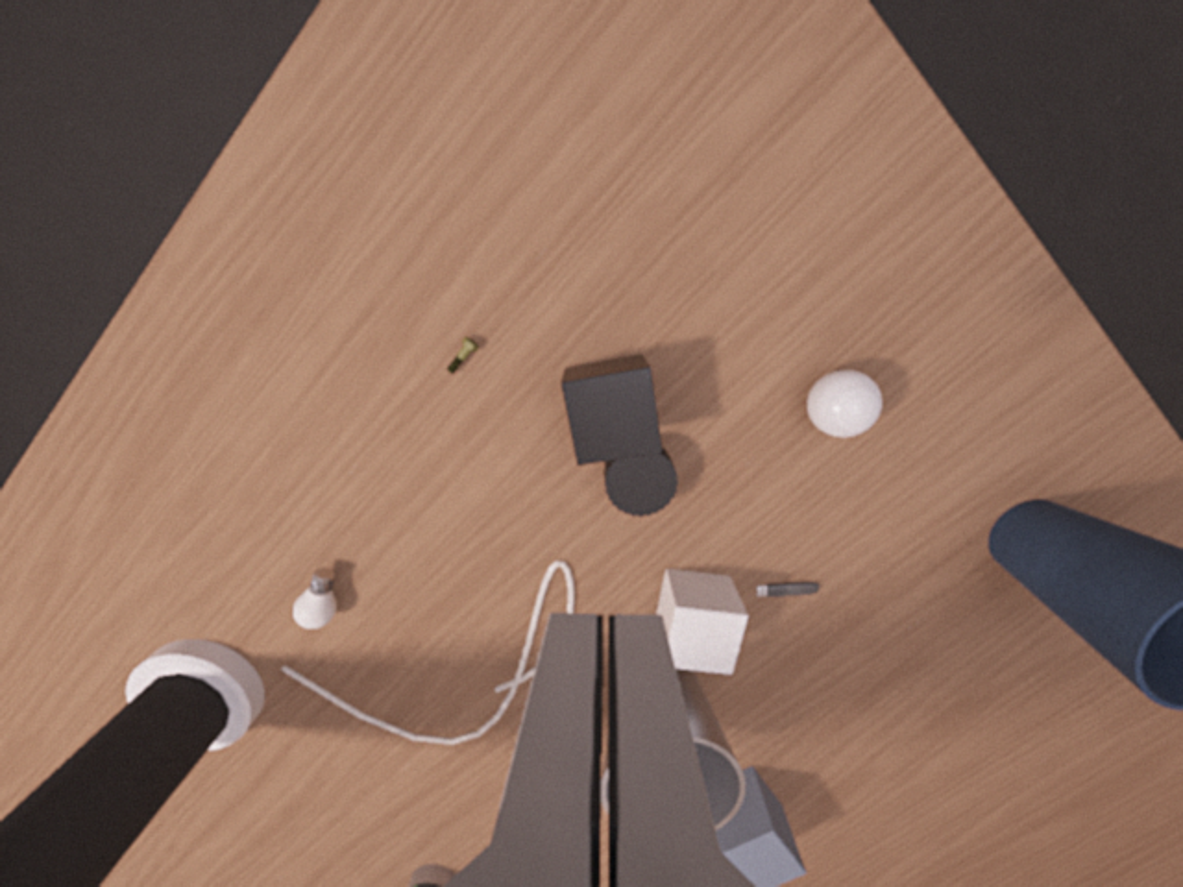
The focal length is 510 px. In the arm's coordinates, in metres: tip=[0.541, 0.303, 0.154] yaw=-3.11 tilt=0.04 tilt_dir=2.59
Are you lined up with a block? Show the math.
Block: pixel (610, 409)
Where the gripper would land: (596, 408)
Gap right in the picture ≈ 0.008 m
Gap up in the picture ≈ 0.000 m
Picture right, in the arm's axes = (cos(yaw), sin(yaw)) = (cos(-3.11), sin(-3.11)) = (-1.000, -0.032)
Picture up, in the arm's axes = (-sin(yaw), cos(yaw)) = (0.032, -1.000)
Move = gap right × picture right + gap up × picture up = 0.008 × (-1.000, -0.032) + 0.000 × (0.032, -1.000) = (-0.008, 0.000) m
New position = tip + move = (0.541, 0.303) + (-0.008, 0.000) = (0.533, 0.303) m
Length of the move = √((-0.008)² + 0.000²) = 0.008 m
Lined up (within 0.02 m)? 0.008 < 0.02, so yes
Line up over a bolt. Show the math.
Bolt: pixel (463, 353)
Where the gripper would land: (596, 408)
Gap right in the picture ≈ -0.080 m
Gap up in the picture ≈ 0.025 m
Picture right, in the arm's axes = (cos(yaw), sin(yaw)) = (cos(-3.11), sin(-3.11)) = (-1.000, -0.032)
Picture up, in the arm's axes = (-sin(yaw), cos(yaw)) = (0.032, -1.000)
Move = gap right × picture right + gap up × picture up = -0.080 × (-1.000, -0.032) + 0.025 × (0.032, -1.000) = (0.081, -0.022) m
New position = tip + move = (0.541, 0.303) + (0.081, -0.022) = (0.622, 0.281) m
Length of the move = √(0.081² + (-0.022)²) = 0.084 m
Lined up already (within 0.02 m)? 0.084 ≥ 0.02, so no
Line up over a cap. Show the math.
Cap: pixel (640, 483)
Where the gripper would land: (596, 408)
Gap right in the picture ≈ 0.028 m
Gap up in the picture ≈ -0.055 m
Picture right, in the arm's axes = (cos(yaw), sin(yaw)) = (cos(-3.11), sin(-3.11)) = (-1.000, -0.032)
Picture up, in the arm's axes = (-sin(yaw), cos(yaw)) = (0.032, -1.000)
Move = gap right × picture right + gap up × picture up = 0.028 × (-1.000, -0.032) + (-0.055) × (0.032, -1.000) = (-0.030, 0.054) m
New position = tip + move = (0.541, 0.303) + (-0.030, 0.054) = (0.511, 0.357) m
Length of the move = √((-0.030)² + 0.054²) = 0.062 m
Lined up already (within 0.02 m)? 0.062 ≥ 0.02, so no
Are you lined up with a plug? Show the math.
Plug: pixel (788, 588)
Where the gripper would land: (596, 408)
Gap right in the picture ≈ 0.138 m
Gap up in the picture ≈ -0.144 m
Picture right, in the arm's axes = (cos(yaw), sin(yaw)) = (cos(-3.11), sin(-3.11)) = (-1.000, -0.032)
Picture up, in the arm's axes = (-sin(yaw), cos(yaw)) = (0.032, -1.000)
Move = gap right × picture right + gap up × picture up = 0.138 × (-1.000, -0.032) + (-0.144) × (0.032, -1.000) = (-0.143, 0.140) m
New position = tip + move = (0.541, 0.303) + (-0.143, 0.140) = (0.398, 0.443) m
Length of the move = √((-0.143)² + 0.140²) = 0.200 m
Lined up (within 0.02 m)? 0.200 ≥ 0.02, so no
